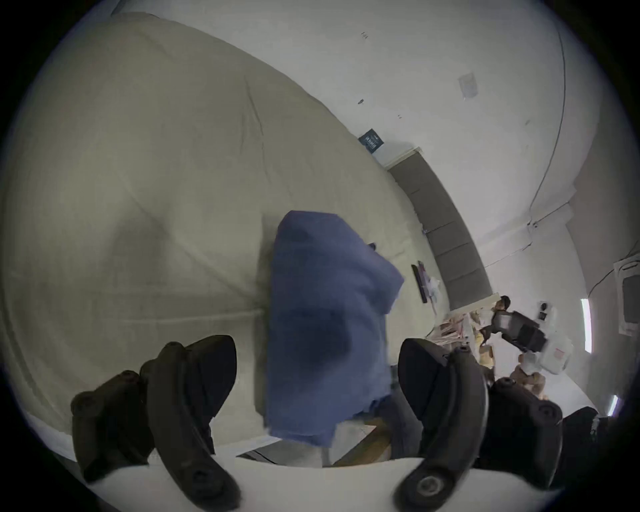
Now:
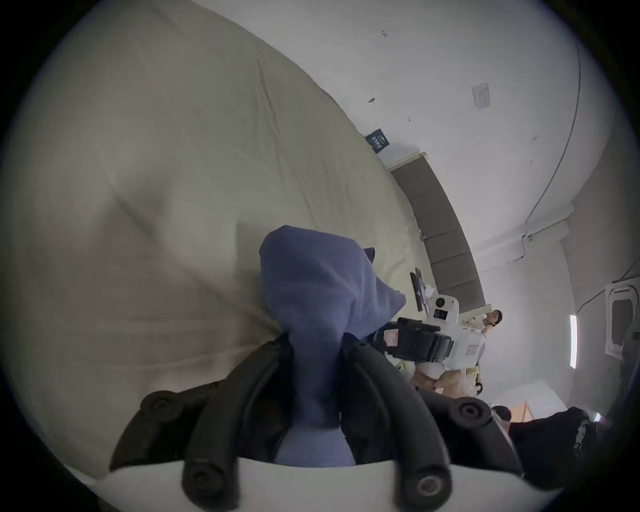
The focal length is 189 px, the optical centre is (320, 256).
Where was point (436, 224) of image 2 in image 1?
[436, 217]
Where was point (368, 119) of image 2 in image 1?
[360, 121]
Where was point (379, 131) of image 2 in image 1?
[372, 131]
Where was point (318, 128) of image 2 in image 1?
[305, 131]
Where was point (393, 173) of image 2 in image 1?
[390, 171]
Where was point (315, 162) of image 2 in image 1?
[302, 161]
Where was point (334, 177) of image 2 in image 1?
[321, 175]
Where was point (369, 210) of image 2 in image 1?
[361, 205]
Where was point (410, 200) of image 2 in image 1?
[408, 196]
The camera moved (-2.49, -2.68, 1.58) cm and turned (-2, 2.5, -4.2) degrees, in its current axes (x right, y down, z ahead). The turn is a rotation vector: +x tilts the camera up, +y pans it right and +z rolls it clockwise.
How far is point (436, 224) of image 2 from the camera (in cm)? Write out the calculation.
Same point in image 1: (436, 217)
Lens distortion: too large to triangulate
Estimated depth ≈ 102.7 cm
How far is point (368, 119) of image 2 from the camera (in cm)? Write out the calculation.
Same point in image 1: (360, 121)
Lens distortion: too large to triangulate
Estimated depth ≈ 96.2 cm
